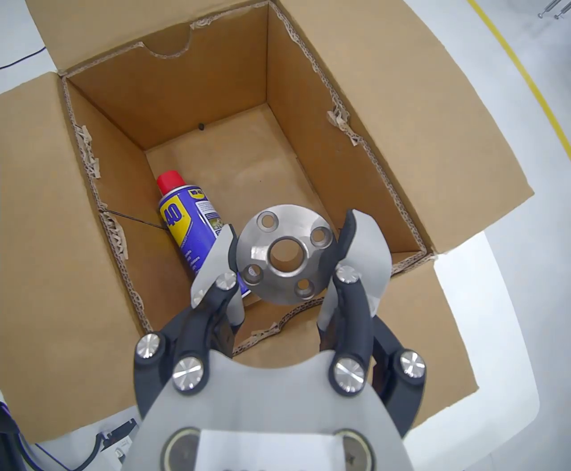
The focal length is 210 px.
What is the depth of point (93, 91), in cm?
21.2
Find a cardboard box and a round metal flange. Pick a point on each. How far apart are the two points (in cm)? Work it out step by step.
Cardboard box: pixel (332, 107), depth ≈ 20.3 cm
Round metal flange: pixel (296, 283), depth ≈ 10.9 cm
Offset across the image ≈ 15.3 cm
Depth offset = 20.3 - 10.9 = 9.4 cm
Straight-line distance = sqrt(offset across the image^2 + depth offset^2) = sqrt(15.3^2 + 9.4^2) = 18.0 cm
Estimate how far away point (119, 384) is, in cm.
14.5
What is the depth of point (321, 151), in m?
0.265
